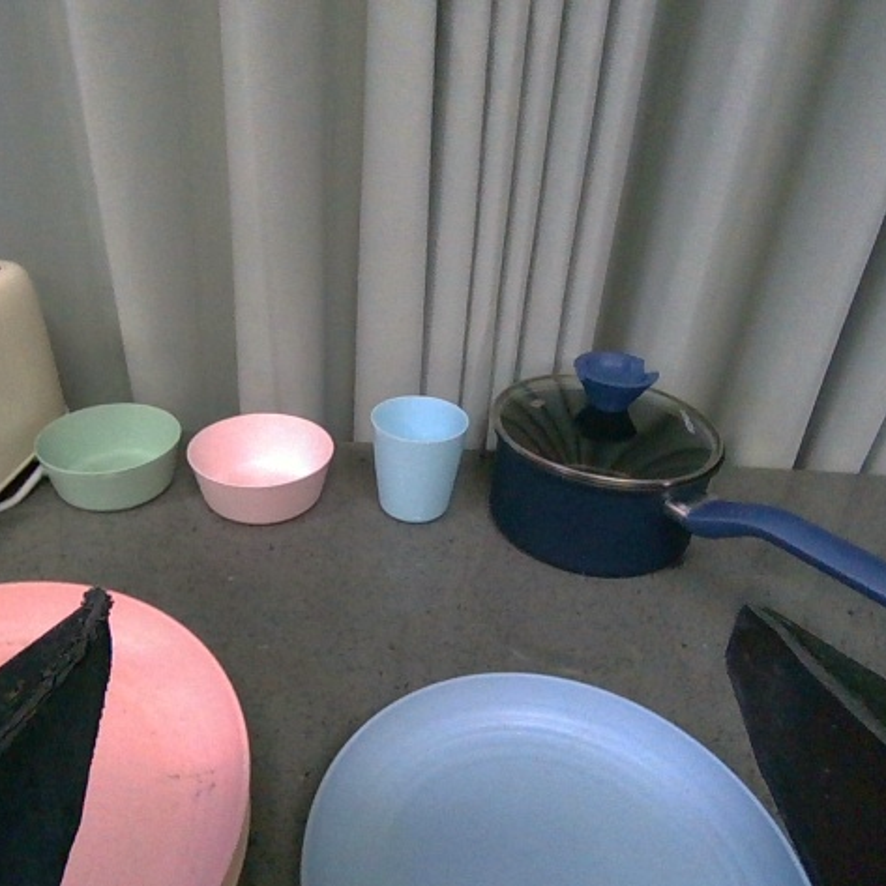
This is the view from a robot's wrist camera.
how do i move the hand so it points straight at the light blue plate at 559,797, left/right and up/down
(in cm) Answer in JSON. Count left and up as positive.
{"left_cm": -9.7, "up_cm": -26.9}

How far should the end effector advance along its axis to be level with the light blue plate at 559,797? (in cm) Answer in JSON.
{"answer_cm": 16.6}

